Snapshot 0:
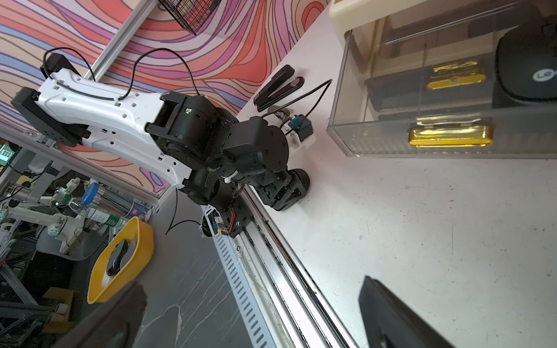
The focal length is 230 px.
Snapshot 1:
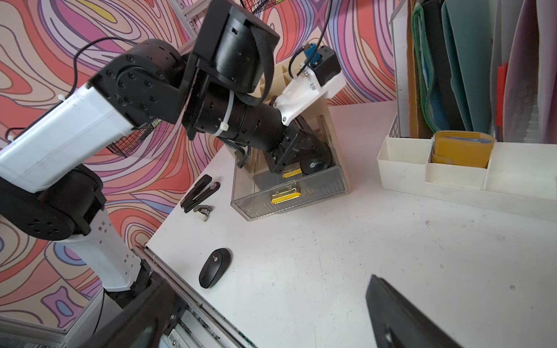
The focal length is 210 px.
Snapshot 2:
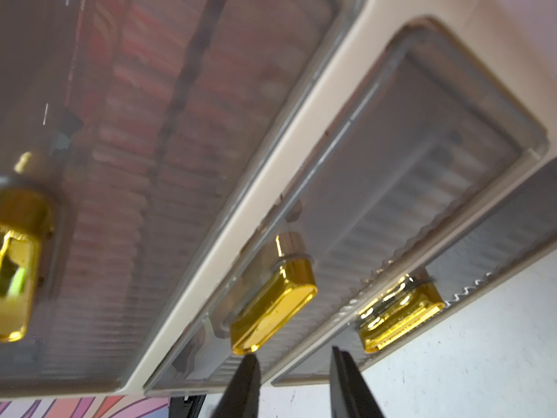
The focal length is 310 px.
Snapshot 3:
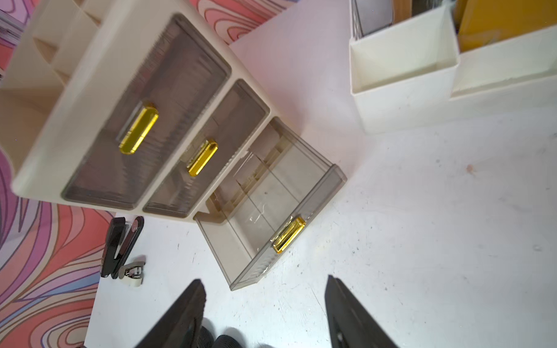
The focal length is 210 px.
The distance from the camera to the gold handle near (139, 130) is 18.7 cm.
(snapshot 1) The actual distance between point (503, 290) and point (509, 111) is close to 25.2 cm.
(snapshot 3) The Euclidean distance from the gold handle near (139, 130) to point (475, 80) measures 33.6 cm.
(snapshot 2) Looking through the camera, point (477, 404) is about 16.7 cm away.
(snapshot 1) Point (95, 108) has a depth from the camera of 20.6 cm.
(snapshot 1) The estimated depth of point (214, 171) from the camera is 84.8 cm.
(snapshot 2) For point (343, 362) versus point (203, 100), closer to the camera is point (203, 100).
